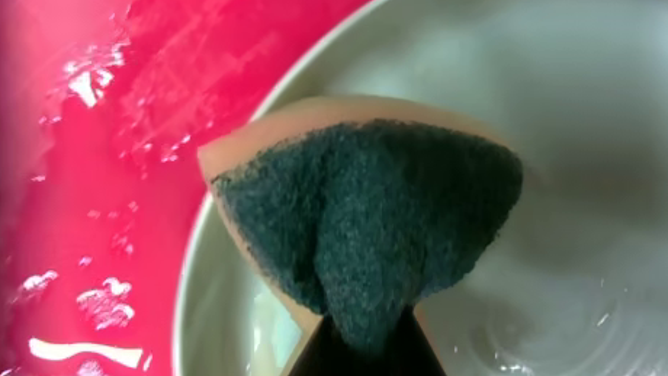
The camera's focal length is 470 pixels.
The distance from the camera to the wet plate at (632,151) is 11.4 cm.
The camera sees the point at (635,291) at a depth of 12.4 cm.
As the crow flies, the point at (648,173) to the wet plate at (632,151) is 0.8 cm.
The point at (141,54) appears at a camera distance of 10.6 cm.
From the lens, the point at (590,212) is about 11.8 cm away.
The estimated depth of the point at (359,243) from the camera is 8.1 cm.
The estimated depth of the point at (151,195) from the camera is 11.4 cm.
